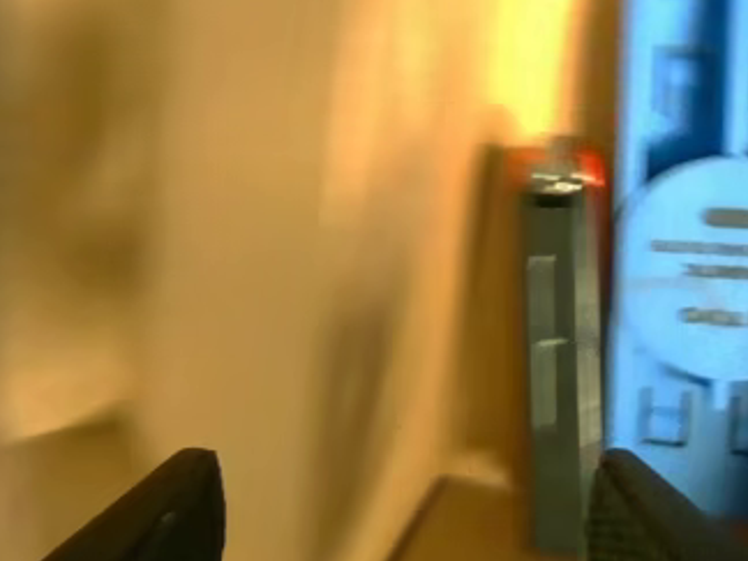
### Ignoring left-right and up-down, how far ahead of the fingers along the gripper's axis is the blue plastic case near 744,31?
10.8 centimeters.

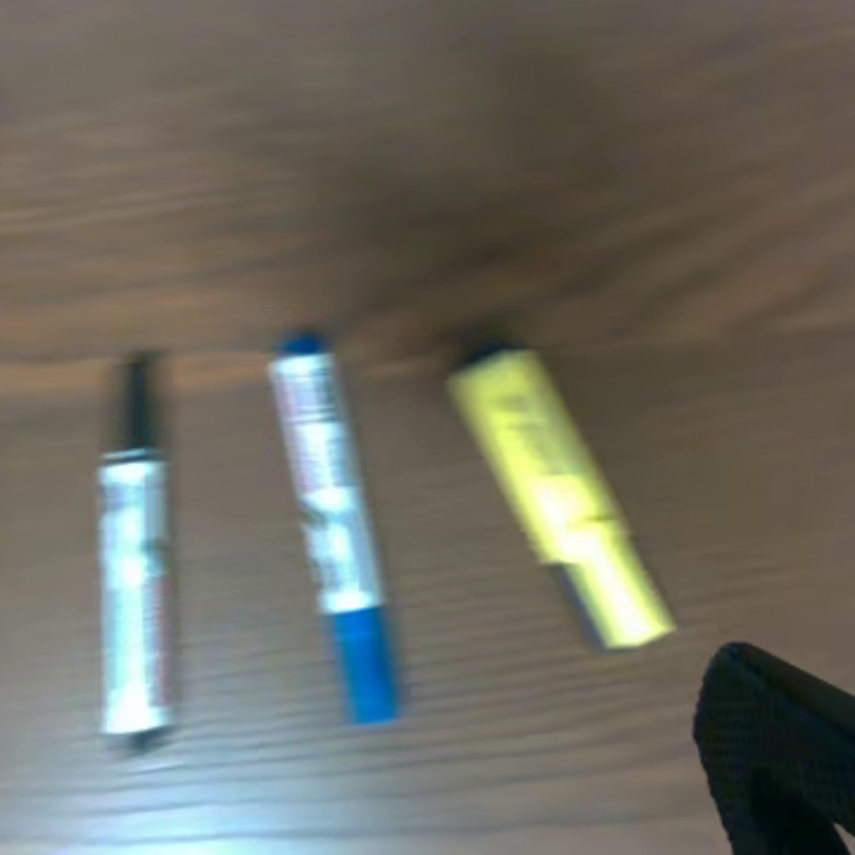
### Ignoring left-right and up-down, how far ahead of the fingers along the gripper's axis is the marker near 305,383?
19.6 centimeters.

